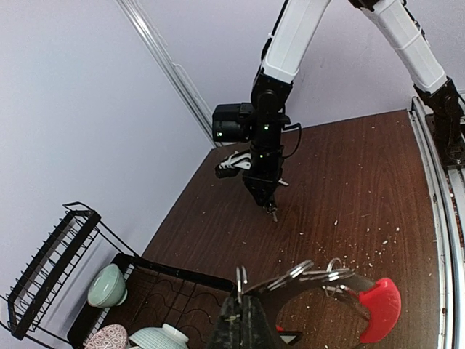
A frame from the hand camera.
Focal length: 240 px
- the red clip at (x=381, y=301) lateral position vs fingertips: 6.7 cm to the right
